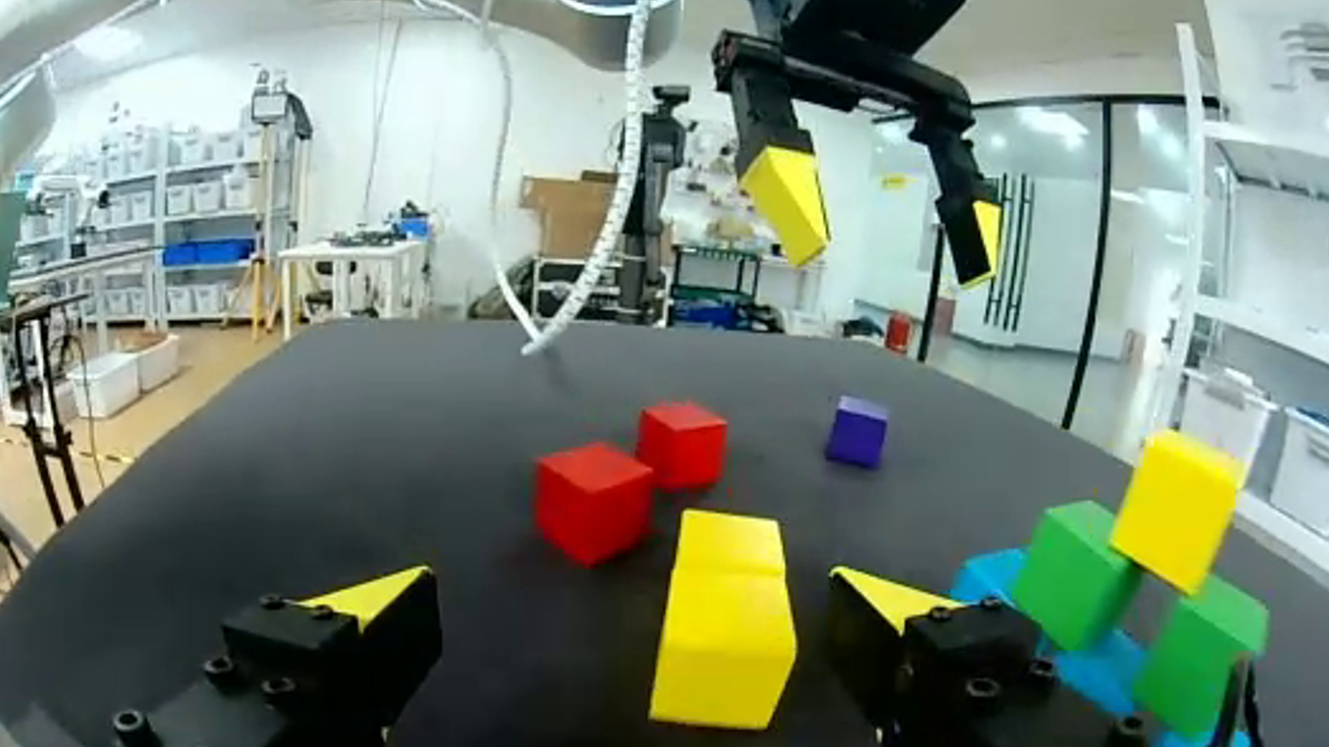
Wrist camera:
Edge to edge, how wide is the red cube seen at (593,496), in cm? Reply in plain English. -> The real-world width of the red cube seen at (593,496) is close to 4.0 cm.
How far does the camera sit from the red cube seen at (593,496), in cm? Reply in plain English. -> In this image, the depth of the red cube seen at (593,496) is roughly 17.3 cm.
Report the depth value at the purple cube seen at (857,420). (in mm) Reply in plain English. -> The purple cube seen at (857,420) sits 282 mm from the camera.
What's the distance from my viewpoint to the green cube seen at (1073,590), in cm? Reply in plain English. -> Along the camera's viewing axis, the green cube seen at (1073,590) is 9.8 cm out.
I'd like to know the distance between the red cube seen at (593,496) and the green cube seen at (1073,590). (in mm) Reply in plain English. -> In the real scene, the red cube seen at (593,496) and the green cube seen at (1073,590) are separated by 148 mm, point to point.
